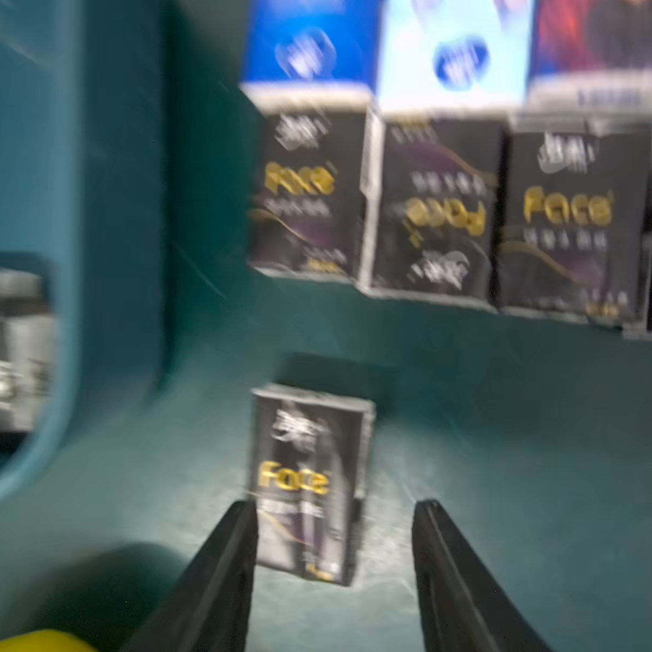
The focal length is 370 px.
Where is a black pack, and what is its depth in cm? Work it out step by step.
Pixel: (570, 245)
Endpoints: (566, 313), (581, 124)
Size in the image = √((581 − 566)² + (313 − 124)²) = 190 px
Actual size ≈ 6.1 cm
Distance = focal length × actual size ÷ size in the image = 370 × 6.1 ÷ 190 = 11.9 cm
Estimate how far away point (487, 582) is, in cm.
6.2
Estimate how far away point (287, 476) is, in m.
0.140
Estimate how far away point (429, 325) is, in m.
0.156
